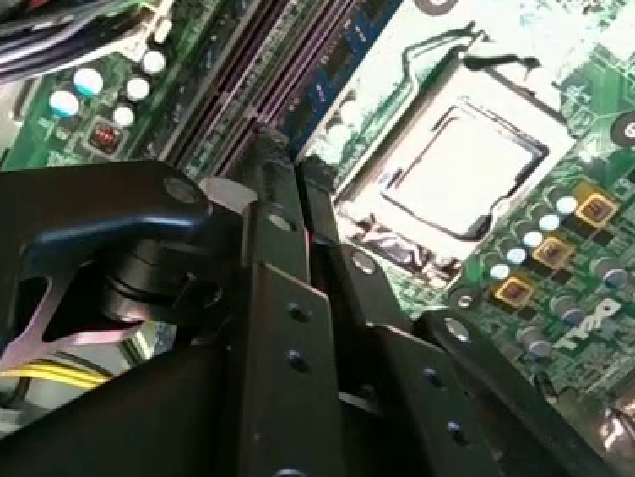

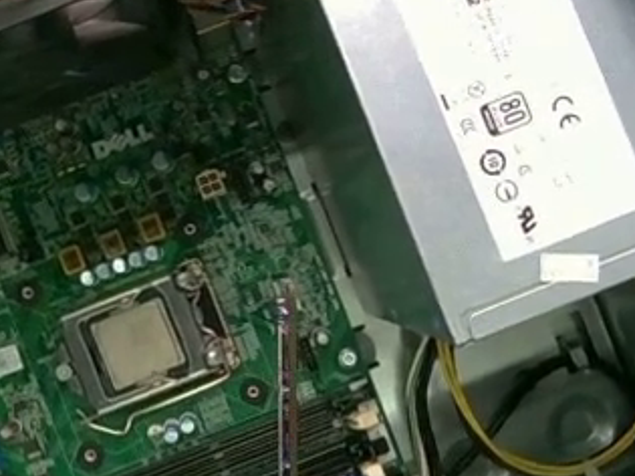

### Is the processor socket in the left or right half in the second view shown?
Left.

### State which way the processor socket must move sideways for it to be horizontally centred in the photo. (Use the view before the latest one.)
Left.

